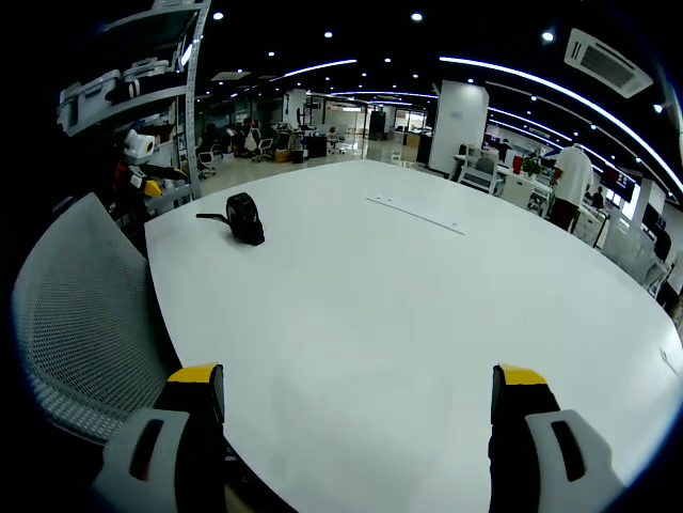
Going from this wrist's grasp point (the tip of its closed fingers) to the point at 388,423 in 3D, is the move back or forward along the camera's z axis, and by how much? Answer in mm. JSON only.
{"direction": "forward", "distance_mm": 50}

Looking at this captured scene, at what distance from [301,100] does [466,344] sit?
7037 mm

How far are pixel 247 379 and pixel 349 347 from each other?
12.2 cm

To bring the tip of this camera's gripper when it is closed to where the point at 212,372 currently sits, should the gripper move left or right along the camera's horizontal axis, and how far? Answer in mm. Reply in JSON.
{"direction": "left", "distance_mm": 73}

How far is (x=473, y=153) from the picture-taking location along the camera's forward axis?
7.764ft

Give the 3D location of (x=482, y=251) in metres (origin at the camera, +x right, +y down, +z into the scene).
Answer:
(0.308, -0.025, 0.460)

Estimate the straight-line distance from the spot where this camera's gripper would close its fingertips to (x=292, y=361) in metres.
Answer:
0.13

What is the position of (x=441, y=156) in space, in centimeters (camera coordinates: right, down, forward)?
(218.4, -252.0, 467.0)

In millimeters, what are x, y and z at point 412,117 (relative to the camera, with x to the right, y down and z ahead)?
(1743, -4027, 5180)

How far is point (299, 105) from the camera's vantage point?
5.26 m

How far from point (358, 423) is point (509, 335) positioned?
0.25m

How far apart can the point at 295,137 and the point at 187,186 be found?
4.17 metres

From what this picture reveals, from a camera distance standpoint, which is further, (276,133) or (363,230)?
(276,133)

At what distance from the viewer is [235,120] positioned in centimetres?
495.7

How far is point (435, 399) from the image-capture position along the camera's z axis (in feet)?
0.64

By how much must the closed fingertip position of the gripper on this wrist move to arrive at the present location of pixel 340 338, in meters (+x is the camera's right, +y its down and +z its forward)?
(-0.014, 0.028, 0.134)

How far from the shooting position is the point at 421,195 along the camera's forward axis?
755 millimetres

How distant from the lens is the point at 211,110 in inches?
174.71

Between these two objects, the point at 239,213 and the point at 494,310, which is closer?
the point at 494,310

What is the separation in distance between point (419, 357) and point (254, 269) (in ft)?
0.92

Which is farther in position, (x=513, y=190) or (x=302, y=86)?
(x=302, y=86)

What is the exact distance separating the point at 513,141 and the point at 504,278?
6852mm

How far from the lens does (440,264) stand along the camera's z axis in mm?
402

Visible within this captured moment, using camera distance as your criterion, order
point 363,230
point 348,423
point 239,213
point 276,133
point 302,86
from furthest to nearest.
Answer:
1. point 302,86
2. point 276,133
3. point 363,230
4. point 239,213
5. point 348,423

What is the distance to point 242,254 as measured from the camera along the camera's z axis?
1.260 feet

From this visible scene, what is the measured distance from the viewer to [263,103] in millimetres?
5089

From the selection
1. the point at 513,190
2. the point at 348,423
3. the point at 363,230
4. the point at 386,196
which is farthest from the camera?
the point at 513,190
